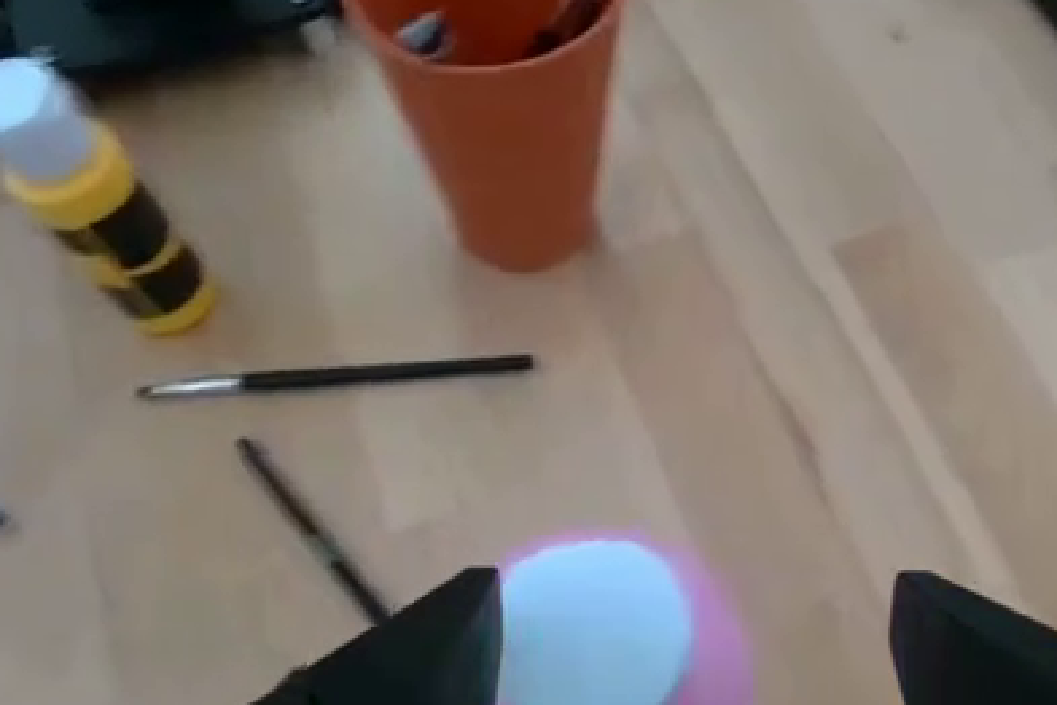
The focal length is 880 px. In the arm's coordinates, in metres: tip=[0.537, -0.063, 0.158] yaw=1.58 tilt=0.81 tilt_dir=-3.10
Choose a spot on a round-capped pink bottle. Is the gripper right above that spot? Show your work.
Round-capped pink bottle: at (595, 687)
Where the gripper would land: (707, 620)
Offset right in the image ~ -0.014 m
Offset up in the image ~ -0.009 m
Image right, in the arm's axes = (cos(yaw), sin(yaw)) = (cos(1.58), sin(1.58)) = (-0.009, 1.000)
Image up, in the arm's axes = (-sin(yaw), cos(yaw)) = (-1.000, -0.009)
Move = offset right * image right + offset up * image up = -0.014 * (-0.009, 1.000) + (-0.009) * (-1.000, -0.009) = (0.009, -0.014) m
Target = tip + move = (0.537, -0.063) + (0.009, -0.014) = (0.546, -0.077) m
Distance to move = sqrt(0.009**2 + (-0.014)**2) = 0.017 m
Lined up (within 0.02 m)? 0.017 < 0.02, so yes
